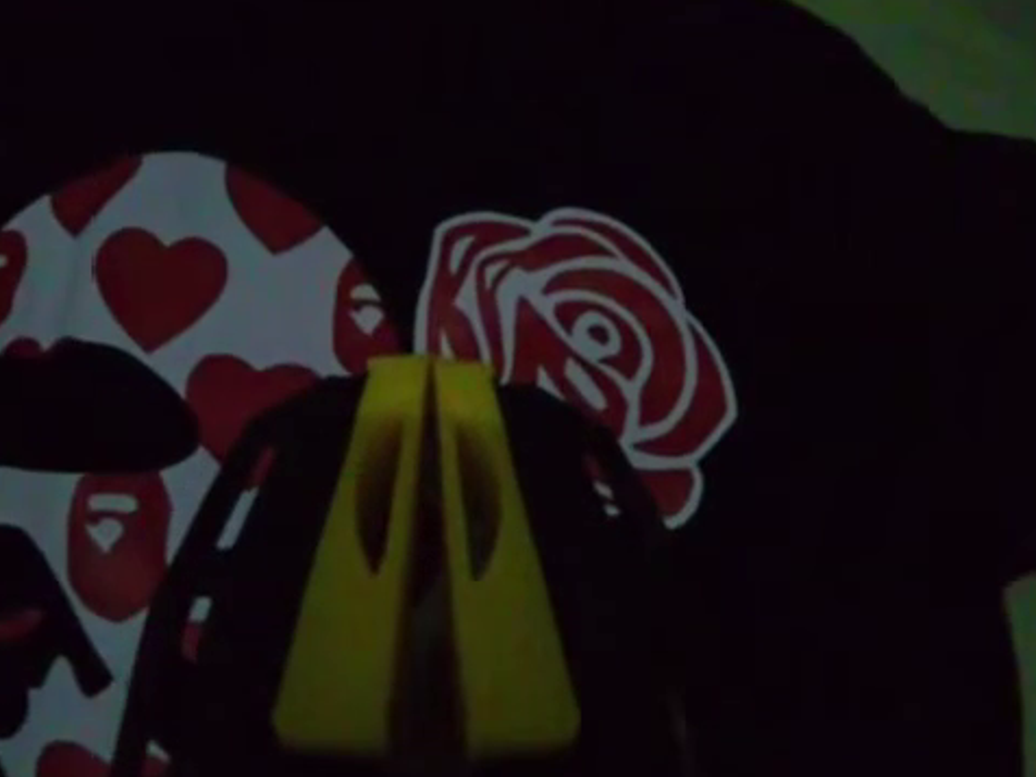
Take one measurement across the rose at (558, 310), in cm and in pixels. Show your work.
Actual size ≈ 13.2 cm
Endpoints: (440, 226), (728, 430)
Size in pixels = √((728 − 440)² + (430 − 226)²) = 353 px
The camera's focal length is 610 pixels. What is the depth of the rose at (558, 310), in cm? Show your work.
Depth = focal length × actual size / size in pixels = 610 × 13.2 / 353 = 22.8 cm
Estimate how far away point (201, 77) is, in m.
0.239
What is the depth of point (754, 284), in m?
0.228
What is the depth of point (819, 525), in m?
0.196
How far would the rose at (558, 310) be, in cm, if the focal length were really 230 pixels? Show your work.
Depth = focal length × actual size / size in pixels = 230 × 13.2 / 353 = 8.6 cm
